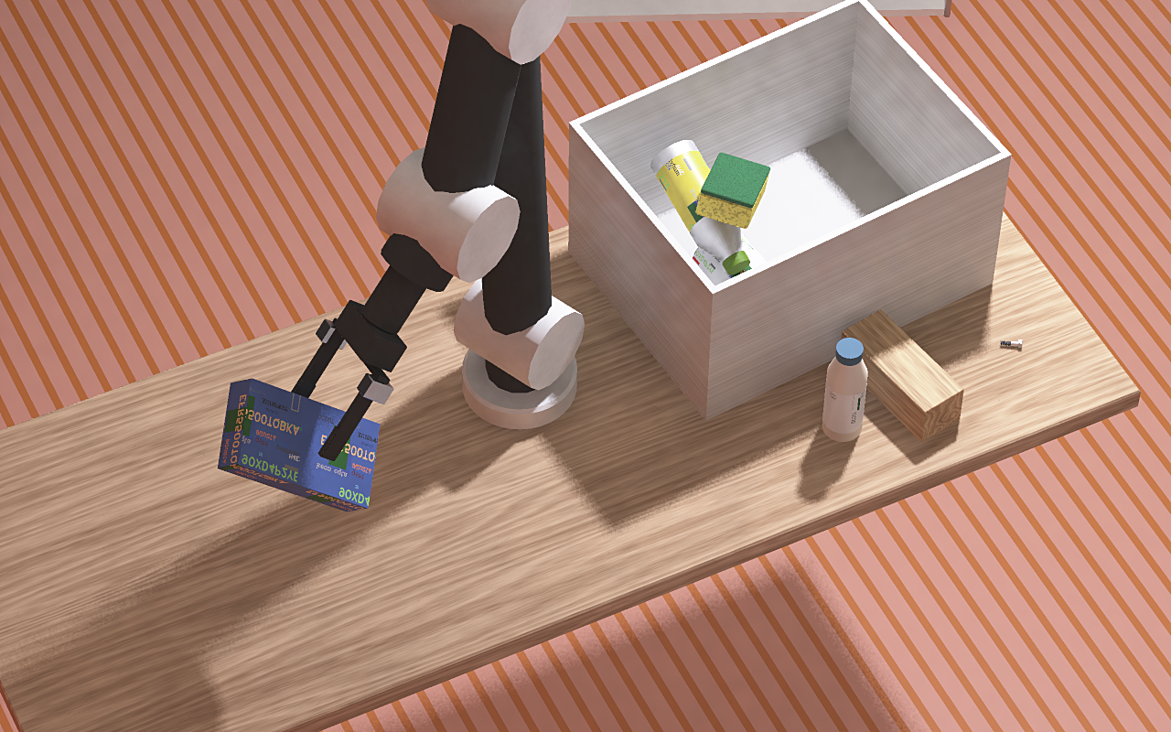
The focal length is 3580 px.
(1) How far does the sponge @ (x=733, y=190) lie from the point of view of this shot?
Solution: about 4.04 m
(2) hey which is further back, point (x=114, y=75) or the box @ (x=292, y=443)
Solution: point (x=114, y=75)
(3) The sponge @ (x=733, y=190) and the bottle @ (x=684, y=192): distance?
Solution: about 0.08 m
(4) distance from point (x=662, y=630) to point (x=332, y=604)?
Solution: about 1.12 m
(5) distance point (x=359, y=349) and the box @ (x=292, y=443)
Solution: about 0.13 m
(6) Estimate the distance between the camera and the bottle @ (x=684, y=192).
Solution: about 4.10 m
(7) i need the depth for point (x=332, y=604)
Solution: about 3.90 m
